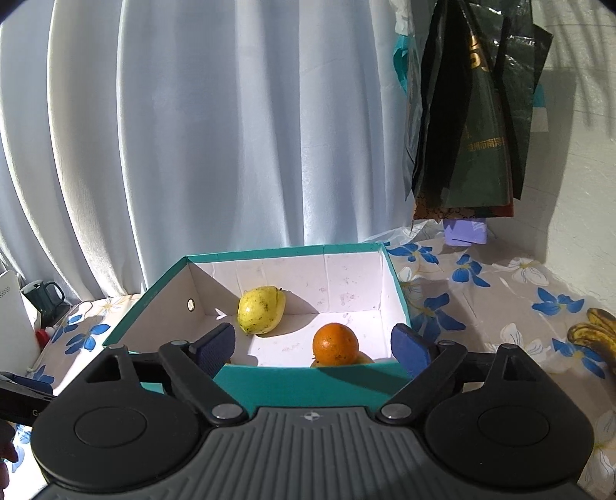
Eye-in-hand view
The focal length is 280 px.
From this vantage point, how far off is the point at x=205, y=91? around 42.2 cm
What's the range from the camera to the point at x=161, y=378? around 8.1 cm
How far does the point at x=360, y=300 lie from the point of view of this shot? around 40.2 cm
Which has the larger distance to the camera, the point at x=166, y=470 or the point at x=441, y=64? the point at x=441, y=64
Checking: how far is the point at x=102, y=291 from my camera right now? around 51.5 cm
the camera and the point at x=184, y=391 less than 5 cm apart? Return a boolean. false
